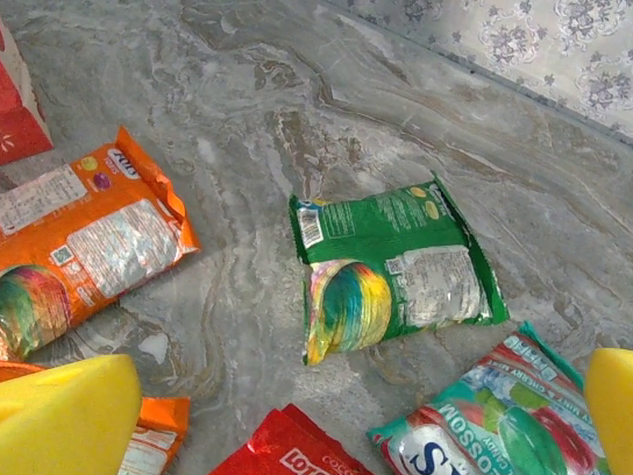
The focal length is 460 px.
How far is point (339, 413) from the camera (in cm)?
31.1
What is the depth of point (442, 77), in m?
0.509
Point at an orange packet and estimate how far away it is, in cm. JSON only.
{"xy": [86, 231], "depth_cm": 32.8}
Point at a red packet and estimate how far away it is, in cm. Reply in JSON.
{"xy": [289, 448], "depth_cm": 25.9}
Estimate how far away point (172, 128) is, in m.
0.428
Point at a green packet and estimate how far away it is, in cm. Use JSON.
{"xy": [397, 260], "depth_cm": 33.0}
